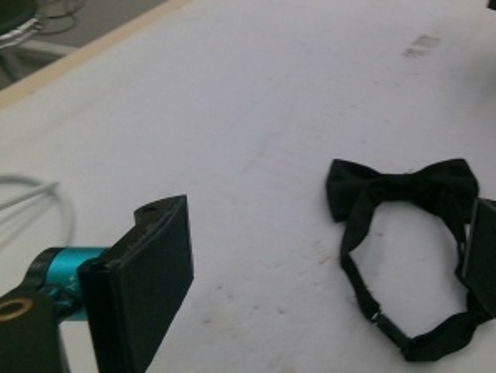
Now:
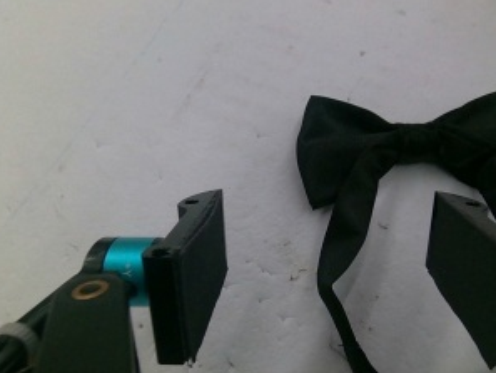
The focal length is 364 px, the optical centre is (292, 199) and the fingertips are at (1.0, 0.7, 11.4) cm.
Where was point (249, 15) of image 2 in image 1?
[293, 119]
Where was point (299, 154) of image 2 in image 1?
[327, 190]
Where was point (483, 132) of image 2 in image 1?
[436, 180]
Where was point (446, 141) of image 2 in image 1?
[415, 184]
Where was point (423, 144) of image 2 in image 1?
[401, 185]
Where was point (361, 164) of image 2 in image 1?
[364, 193]
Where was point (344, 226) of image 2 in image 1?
[353, 226]
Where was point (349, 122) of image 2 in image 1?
[357, 173]
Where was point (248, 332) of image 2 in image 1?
[292, 292]
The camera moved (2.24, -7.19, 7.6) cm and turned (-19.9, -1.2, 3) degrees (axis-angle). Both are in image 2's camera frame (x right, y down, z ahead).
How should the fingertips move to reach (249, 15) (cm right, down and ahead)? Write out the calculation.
Match in image 1: (293, 119)
Lens distortion: small
Corrected for the turn = (293, 119) rotated by (19.9, 1.2, -3) degrees = (293, -31)
Disparity in y = -31 − 15 = -46 px
Pixels from centre = -31 − 199 = -230 px
Depth = (focal length × move down − pixels from centre × move ahead) ÷ disparity = (364 × (-7.19) − (-230) × 7.6) ÷ (-46) = (-2617.16 − (-1748)) ÷ (-46) = -869.16 ÷ (-46) = 18.9 cm
Right of the camera = (x − centre x) × depth ÷ focal length = (249 − 292) × 18.9 ÷ 364 = -2.2 cm
Down from the camera = (y − centre y) × depth ÷ focal length = (15 − 199) × 18.9 ÷ 364 = -9.6 cm
From the fingertips = (right, down, depth) − fingertips = (-2.2, -9.6, 18.9) − (1.0, 0.7, 11.4) = (-3.2, -10.3, 7.5) cm
Between the fingers? no
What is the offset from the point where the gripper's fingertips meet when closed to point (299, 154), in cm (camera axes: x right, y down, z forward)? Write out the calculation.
Match in image 1: (327, 190)
Lens distortion: small
Corrected for the turn = (327, 190) rotated by (19.9, 1.2, -3) degrees = (334, 55)
Disparity in y = 55 − 154 = -99 px
Pixels from centre = 55 − 199 = -144 px
Depth = (focal length × move down − pixels from centre × move ahead) ÷ disparity = (364 × (-7.19) − (-144) × 7.6) ÷ (-99) = (-2617.16 − (-1094.4)) ÷ (-99) = -1522.76 ÷ (-99) = 15.4 cm
Right of the camera = (x − centre x) × depth ÷ focal length = (299 − 292) × 15.4 ÷ 364 = 0.3 cm
Down from the camera = (y − centre y) × depth ÷ focal length = (154 − 199) × 15.4 ÷ 364 = -1.9 cm
From the fingertips = (right, down, depth) − fingertips = (0.3, -1.9, 15.4) − (1.0, 0.7, 11.4) = (-0.7, -2.6, 4.0) cm
Between the fingers? no
